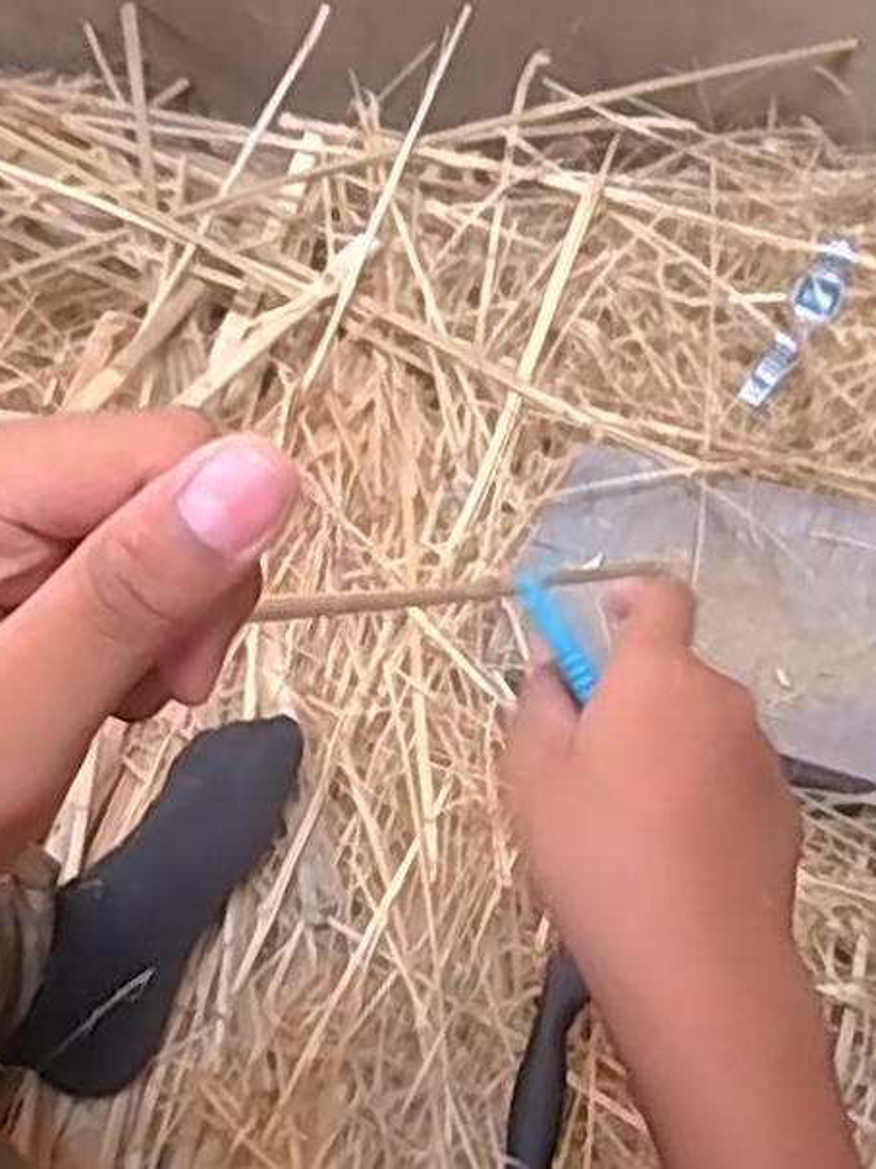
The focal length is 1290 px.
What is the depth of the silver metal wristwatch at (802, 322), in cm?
90.6
